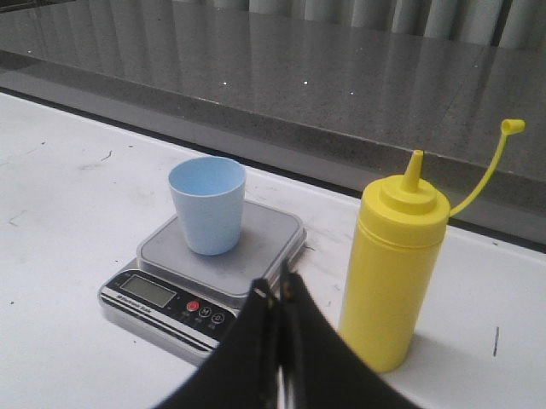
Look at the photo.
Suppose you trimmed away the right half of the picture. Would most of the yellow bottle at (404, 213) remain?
No
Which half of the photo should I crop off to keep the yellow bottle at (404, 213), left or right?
Left
